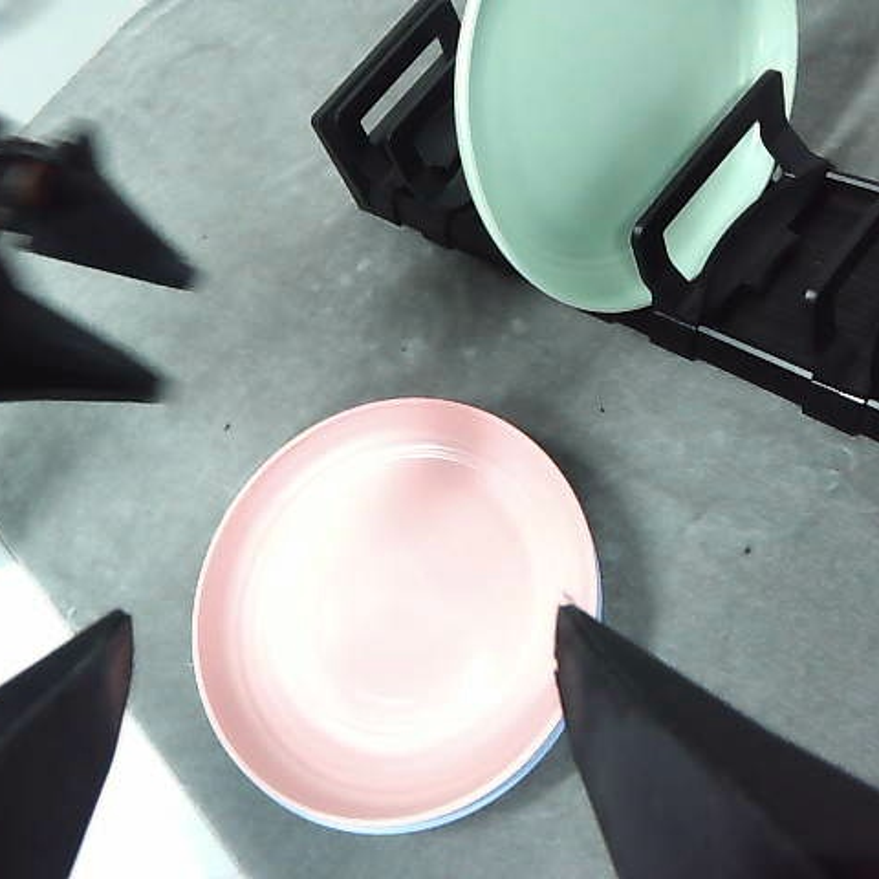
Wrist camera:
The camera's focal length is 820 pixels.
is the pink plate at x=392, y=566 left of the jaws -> No.
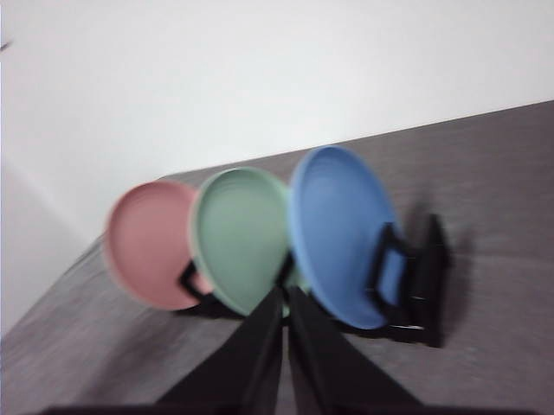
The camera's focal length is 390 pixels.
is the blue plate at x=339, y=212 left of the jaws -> No.
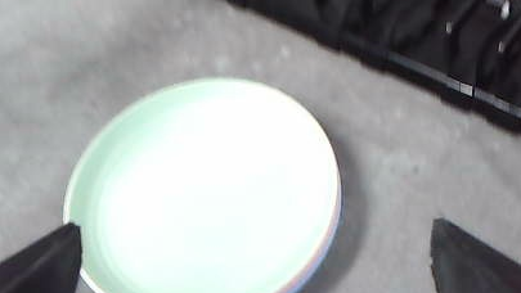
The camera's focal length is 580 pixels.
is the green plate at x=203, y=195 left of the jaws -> Yes.
